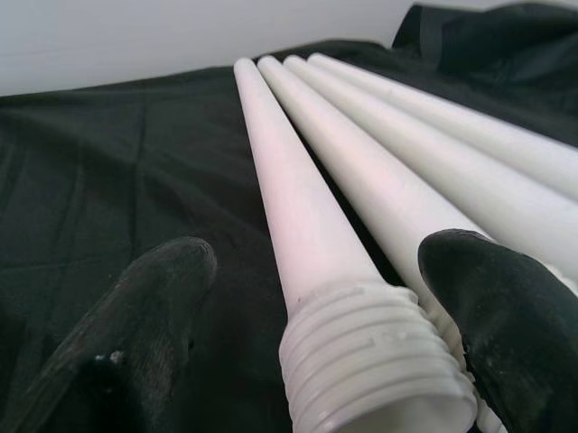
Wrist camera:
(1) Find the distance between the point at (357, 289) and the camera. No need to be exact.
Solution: 11 centimetres.
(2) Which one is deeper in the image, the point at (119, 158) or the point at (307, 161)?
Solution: The point at (119, 158).
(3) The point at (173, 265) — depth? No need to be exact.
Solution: 8 centimetres.
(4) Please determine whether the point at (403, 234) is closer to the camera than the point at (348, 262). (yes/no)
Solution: No.
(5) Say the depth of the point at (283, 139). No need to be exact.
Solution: 22 centimetres.
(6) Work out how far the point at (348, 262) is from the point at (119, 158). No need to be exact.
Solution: 23 centimetres.
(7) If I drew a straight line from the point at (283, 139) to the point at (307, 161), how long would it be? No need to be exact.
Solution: 3 centimetres.
